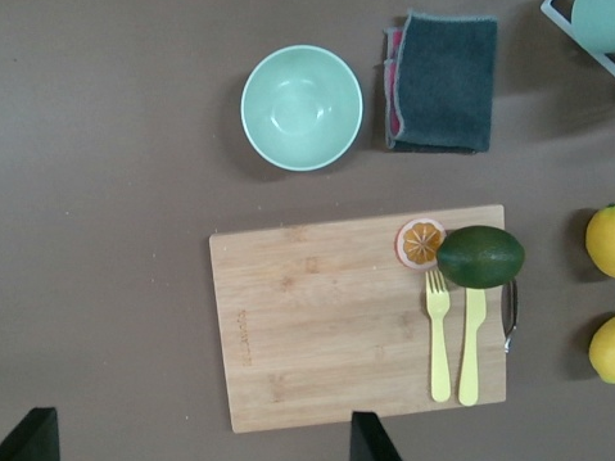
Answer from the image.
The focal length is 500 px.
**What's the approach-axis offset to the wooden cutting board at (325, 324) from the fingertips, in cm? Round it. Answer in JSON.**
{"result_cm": 39}

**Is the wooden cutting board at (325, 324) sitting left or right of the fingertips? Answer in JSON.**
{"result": "right"}

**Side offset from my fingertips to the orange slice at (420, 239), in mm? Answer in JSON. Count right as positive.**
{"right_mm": 211}

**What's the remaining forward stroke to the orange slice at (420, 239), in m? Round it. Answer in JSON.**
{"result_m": 0.38}

